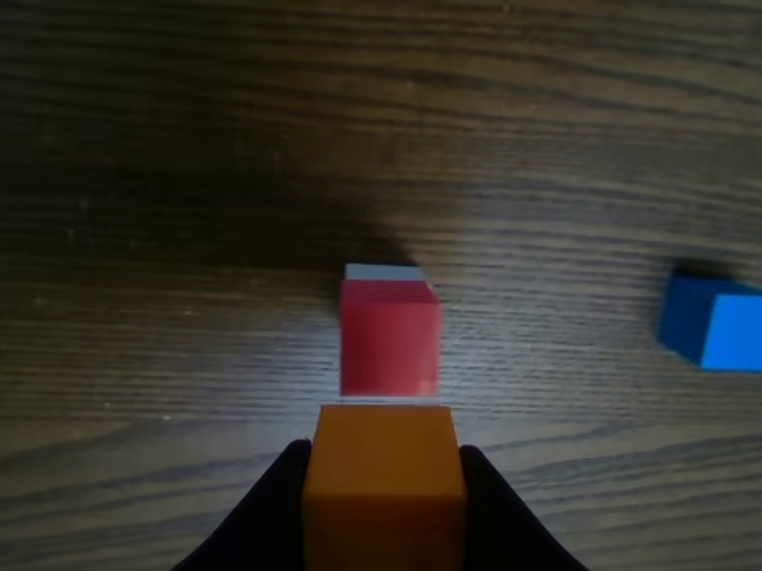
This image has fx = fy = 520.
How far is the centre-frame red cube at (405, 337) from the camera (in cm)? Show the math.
Physical size ≈ 2.4 cm
Endpoints: (342, 337), (440, 337)
Size in the image = 440 - 342 = 98 px
Distance = focal length * physical size / size in the image = 520 * 2.4 / 98 = 12.7 cm
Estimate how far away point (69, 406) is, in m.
0.185
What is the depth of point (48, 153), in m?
0.165
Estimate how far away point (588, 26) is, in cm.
16.7
